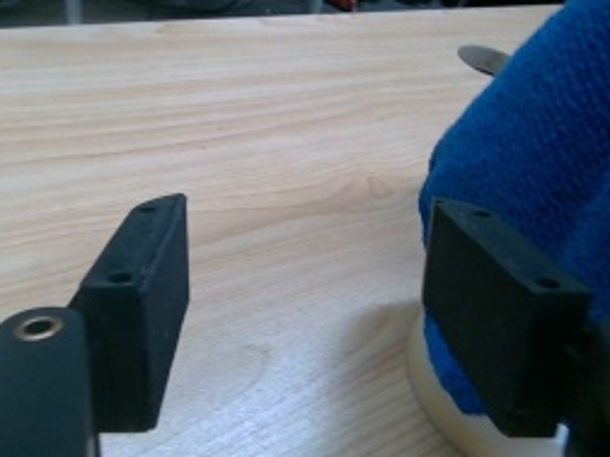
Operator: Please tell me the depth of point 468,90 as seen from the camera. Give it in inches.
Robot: 13.3 in
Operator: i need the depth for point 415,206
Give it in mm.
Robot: 242 mm
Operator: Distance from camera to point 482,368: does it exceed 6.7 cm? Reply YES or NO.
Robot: YES
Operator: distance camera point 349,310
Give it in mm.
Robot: 190 mm
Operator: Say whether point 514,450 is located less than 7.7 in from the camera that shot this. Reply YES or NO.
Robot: YES
